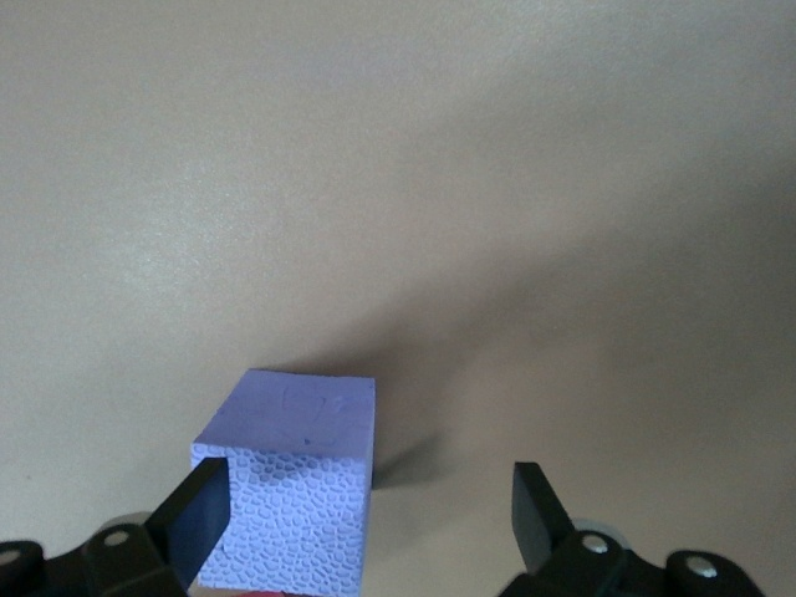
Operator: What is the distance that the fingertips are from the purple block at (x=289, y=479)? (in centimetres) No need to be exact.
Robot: 3
